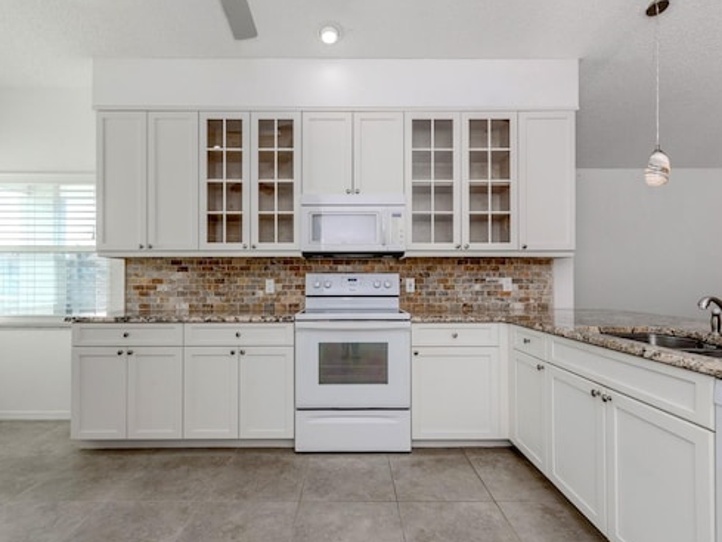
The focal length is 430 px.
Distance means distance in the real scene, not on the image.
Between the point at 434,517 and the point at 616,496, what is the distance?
0.82m

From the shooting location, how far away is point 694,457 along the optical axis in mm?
1127

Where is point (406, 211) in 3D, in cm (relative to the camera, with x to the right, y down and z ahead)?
(35, -42, 316)

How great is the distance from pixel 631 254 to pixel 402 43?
309cm

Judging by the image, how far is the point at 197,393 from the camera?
2.90 meters

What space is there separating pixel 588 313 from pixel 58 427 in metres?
4.17

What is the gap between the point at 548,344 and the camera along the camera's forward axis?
2172mm

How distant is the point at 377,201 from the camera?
3112 mm

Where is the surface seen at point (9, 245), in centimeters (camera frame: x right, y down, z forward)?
(-293, -19, 394)

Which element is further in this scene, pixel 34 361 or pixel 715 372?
pixel 34 361

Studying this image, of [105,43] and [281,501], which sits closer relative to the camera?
[281,501]

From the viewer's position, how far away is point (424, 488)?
2.24 m

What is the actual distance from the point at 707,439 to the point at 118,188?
12.0ft

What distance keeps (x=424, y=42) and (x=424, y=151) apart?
72 cm

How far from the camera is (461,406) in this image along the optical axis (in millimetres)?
2778

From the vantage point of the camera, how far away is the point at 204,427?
288 cm

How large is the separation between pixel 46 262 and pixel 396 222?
3023 mm

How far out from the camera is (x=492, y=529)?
1804mm

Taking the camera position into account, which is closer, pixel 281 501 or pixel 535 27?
pixel 281 501

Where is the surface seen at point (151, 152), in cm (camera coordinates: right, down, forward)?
(-149, -84, 333)

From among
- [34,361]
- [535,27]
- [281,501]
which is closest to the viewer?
[281,501]

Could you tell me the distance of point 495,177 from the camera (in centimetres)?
324

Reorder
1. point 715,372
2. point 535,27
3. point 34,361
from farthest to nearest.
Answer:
1. point 34,361
2. point 535,27
3. point 715,372
